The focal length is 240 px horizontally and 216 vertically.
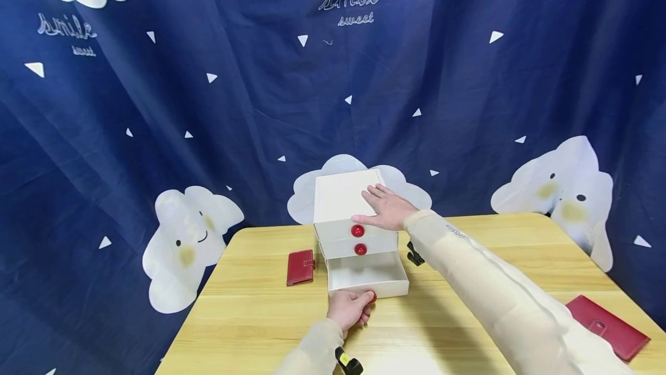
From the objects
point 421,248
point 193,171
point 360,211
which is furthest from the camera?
point 193,171

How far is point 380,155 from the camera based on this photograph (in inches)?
26.80

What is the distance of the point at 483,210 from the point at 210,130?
83.3 cm

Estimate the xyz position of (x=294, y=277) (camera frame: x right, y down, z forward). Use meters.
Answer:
(-0.109, 0.269, 0.654)

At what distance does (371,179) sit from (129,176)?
544 mm

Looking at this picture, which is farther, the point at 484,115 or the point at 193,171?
the point at 193,171

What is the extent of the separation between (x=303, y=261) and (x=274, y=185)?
0.888 ft

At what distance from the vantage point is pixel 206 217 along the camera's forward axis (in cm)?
75.4

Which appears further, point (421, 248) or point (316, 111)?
point (316, 111)

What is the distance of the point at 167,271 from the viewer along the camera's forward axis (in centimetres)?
58.2

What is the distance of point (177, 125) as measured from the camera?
65.5 cm

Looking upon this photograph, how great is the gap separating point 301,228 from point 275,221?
0.106m

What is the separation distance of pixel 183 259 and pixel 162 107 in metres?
0.436

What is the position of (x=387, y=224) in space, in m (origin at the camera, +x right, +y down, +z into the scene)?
(0.101, 0.082, 0.478)

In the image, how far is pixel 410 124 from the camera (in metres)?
0.621

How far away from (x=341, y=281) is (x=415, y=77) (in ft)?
1.871

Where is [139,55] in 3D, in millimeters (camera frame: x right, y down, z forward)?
(-435, -325, 541)

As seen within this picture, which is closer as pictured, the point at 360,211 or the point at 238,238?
the point at 360,211

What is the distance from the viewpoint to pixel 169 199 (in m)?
0.622

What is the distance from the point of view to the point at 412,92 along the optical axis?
569mm

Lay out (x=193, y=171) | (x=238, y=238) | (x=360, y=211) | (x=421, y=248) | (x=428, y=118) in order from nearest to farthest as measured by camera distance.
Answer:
(x=421, y=248) → (x=360, y=211) → (x=428, y=118) → (x=193, y=171) → (x=238, y=238)

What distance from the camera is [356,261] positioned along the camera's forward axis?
67.9 cm

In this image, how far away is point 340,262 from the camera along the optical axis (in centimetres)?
68.1
